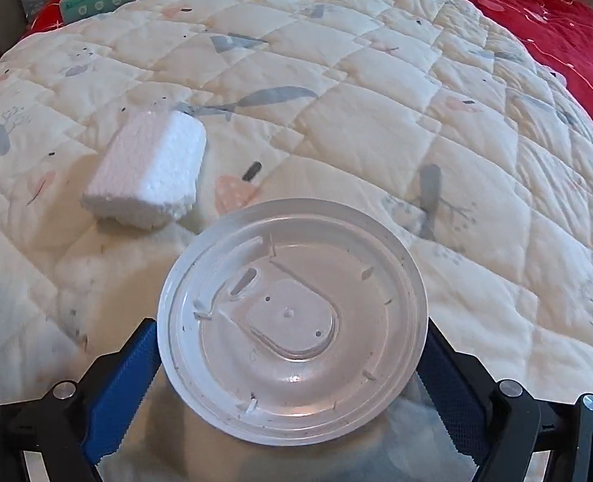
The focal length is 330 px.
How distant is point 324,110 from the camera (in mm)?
193

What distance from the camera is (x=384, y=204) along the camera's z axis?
0.16 m

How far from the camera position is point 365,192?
162 mm

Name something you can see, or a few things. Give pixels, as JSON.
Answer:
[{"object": "clear plastic lid", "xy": [292, 331]}]

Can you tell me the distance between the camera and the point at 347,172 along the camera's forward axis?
167 mm

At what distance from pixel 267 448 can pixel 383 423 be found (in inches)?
1.60

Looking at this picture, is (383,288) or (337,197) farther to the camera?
(337,197)

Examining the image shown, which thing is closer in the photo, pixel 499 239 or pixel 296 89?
pixel 499 239

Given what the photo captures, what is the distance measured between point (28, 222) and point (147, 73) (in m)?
0.15

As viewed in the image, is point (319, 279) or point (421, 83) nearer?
point (319, 279)

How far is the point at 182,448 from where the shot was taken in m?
0.10

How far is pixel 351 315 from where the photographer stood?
4.35 inches

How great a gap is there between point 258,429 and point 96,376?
0.05 meters

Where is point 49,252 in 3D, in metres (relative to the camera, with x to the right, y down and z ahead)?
(-0.131, 0.007, 0.141)

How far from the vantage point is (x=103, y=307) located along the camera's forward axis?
0.428 feet

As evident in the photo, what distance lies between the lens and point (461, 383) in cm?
7.6

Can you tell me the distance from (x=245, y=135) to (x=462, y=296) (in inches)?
5.54

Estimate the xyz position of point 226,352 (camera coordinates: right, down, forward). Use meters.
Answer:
(-0.023, 0.037, 0.104)
